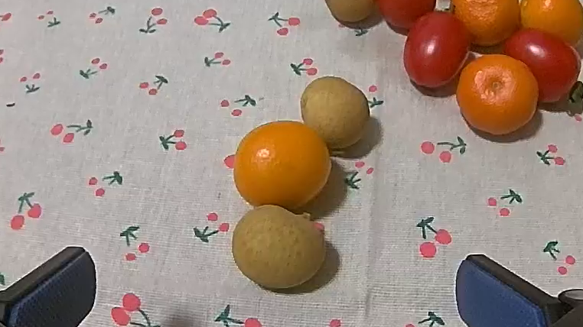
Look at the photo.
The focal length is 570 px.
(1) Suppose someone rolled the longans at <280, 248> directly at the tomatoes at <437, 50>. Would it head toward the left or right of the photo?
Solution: Right
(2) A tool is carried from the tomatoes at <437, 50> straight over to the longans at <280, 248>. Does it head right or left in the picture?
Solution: Left
